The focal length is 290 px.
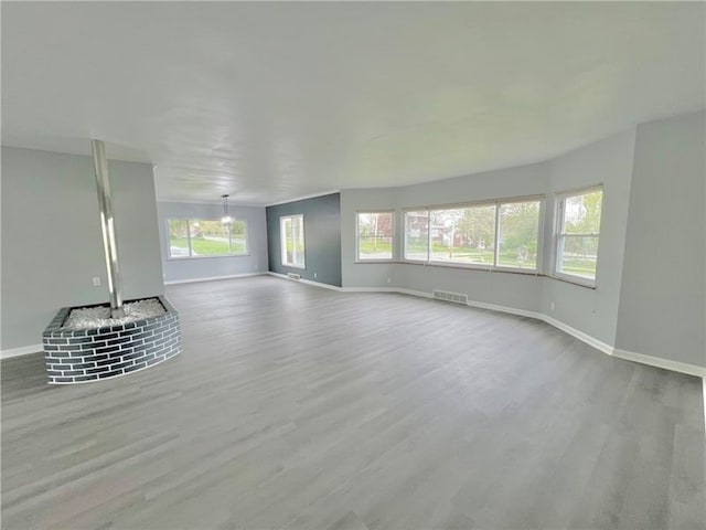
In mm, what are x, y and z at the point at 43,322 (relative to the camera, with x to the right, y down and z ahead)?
(-4153, 777, 3959)

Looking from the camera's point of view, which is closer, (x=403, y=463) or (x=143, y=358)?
(x=403, y=463)

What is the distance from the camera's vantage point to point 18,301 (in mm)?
3779

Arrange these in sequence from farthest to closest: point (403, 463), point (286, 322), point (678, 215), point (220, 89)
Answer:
point (286, 322) > point (678, 215) > point (220, 89) > point (403, 463)

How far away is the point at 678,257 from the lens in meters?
3.07

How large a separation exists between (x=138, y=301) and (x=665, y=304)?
6683 mm

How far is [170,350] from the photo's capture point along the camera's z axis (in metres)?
3.67

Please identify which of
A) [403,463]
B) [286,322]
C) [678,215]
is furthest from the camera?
[286,322]

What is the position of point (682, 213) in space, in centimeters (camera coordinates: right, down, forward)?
(338, -53, 303)

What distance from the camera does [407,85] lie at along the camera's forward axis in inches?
89.0

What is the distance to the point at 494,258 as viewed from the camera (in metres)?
5.65

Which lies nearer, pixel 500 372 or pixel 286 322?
pixel 500 372

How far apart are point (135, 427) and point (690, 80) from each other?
5.08 meters

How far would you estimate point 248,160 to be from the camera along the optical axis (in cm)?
441

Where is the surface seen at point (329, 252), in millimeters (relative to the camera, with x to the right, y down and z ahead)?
(-650, -347, 8078)

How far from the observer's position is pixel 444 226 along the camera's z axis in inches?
256

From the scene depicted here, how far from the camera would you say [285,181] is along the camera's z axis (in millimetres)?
6152

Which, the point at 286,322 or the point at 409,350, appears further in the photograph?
the point at 286,322

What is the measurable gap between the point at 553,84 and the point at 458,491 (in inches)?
115

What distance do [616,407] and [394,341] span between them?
2296 millimetres

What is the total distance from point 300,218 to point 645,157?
757cm

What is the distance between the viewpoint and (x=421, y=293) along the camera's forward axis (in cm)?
697

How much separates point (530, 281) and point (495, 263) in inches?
26.5
